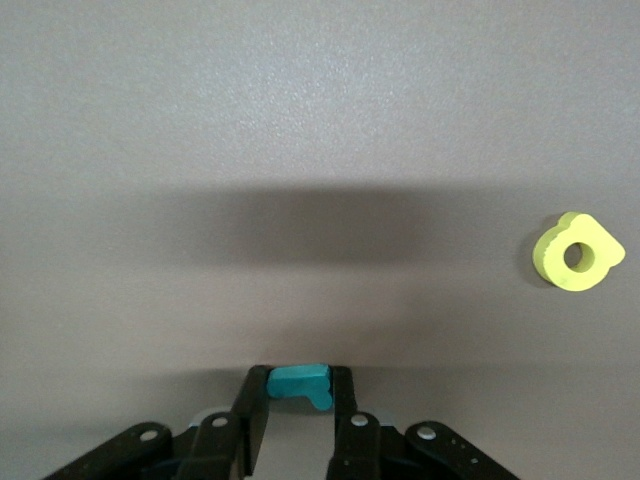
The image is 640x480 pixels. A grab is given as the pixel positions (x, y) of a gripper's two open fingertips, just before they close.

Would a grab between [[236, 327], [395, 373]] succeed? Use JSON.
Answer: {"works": false, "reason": "slips"}

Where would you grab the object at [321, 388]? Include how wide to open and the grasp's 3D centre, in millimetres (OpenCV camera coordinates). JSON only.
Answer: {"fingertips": [[300, 339], [302, 424]], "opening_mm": 38, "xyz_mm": [-9, 56, 154]}

